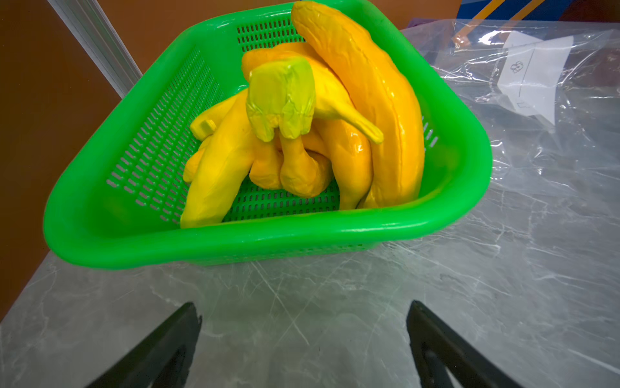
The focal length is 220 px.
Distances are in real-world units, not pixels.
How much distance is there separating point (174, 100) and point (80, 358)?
0.228m

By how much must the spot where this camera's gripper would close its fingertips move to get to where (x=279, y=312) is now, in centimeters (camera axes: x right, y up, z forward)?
(-1.9, -3.8, 7.4)

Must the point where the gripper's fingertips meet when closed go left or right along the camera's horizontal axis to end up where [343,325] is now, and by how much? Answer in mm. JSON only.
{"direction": "right", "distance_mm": 29}

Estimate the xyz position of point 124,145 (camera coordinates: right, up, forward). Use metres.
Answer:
(-0.142, 0.034, 0.173)

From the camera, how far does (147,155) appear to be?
0.188 meters

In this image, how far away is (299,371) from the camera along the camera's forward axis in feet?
0.479

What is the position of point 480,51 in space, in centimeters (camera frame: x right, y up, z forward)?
(19.9, 14.6, 24.3)

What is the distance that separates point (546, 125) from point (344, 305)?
29.2 cm

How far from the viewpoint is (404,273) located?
17.5 centimetres

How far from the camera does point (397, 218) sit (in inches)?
3.75

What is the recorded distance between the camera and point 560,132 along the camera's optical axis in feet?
0.775

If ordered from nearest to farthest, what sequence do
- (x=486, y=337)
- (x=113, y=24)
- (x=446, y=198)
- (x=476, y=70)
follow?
1. (x=446, y=198)
2. (x=486, y=337)
3. (x=476, y=70)
4. (x=113, y=24)

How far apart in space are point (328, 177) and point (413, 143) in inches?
3.10

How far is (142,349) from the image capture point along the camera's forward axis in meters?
0.068

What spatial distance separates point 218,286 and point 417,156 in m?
0.180

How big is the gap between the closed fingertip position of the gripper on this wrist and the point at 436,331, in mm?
50

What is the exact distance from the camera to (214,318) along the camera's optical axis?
0.172 meters

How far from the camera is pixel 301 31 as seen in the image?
0.163 metres

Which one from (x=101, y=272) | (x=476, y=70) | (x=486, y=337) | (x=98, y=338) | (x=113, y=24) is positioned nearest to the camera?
(x=486, y=337)

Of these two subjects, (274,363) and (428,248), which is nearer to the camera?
(274,363)

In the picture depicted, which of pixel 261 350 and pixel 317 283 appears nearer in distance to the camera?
pixel 261 350

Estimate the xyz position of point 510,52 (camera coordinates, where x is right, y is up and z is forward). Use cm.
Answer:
(22.1, 13.7, 23.1)

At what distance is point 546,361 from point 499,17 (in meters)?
0.516

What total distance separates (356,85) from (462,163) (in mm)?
72

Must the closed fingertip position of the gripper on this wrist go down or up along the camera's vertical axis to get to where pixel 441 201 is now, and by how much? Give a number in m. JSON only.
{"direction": "up", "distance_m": 0.046}

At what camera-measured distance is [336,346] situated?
0.498ft

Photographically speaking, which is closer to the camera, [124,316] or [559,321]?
[559,321]
